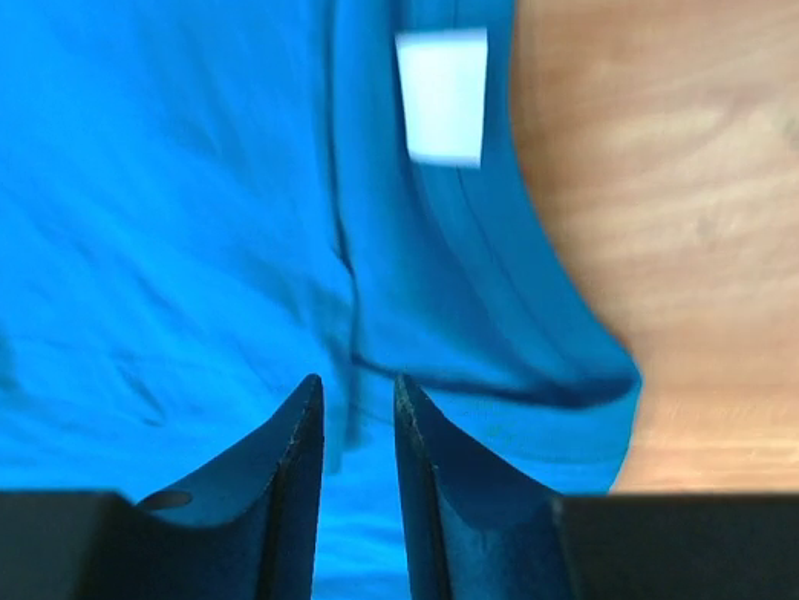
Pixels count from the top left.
Gust hitting the fabric at (158, 207) on its outward-facing side: would it move right or left in the photo? Right
If this photo were flipped top-to-bottom, on which side of centre would the fabric at (158, 207) be: left or right? Left
